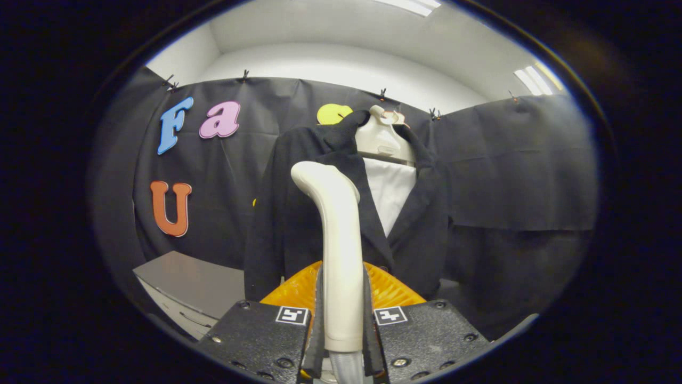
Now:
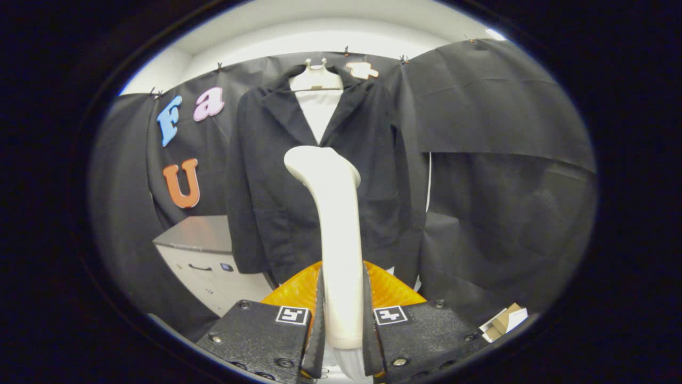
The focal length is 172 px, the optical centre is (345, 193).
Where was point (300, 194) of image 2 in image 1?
hidden
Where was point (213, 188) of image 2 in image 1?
[206, 227]
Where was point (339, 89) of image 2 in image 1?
[409, 165]
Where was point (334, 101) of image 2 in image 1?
[405, 184]
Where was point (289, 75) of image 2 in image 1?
[352, 124]
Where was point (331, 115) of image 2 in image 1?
[402, 205]
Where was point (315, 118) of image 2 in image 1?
[384, 206]
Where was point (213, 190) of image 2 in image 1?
[206, 230]
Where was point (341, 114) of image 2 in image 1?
[418, 208]
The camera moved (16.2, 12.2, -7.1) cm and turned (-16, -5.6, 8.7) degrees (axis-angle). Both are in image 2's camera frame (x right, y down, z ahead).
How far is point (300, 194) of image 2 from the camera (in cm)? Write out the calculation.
Same point in image 1: hidden, so can't triangulate
Depth ≈ 35.5 cm
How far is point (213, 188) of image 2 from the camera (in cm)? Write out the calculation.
Same point in image 1: (206, 227)
Lens distortion: too large to triangulate
Depth ≈ 70.8 cm
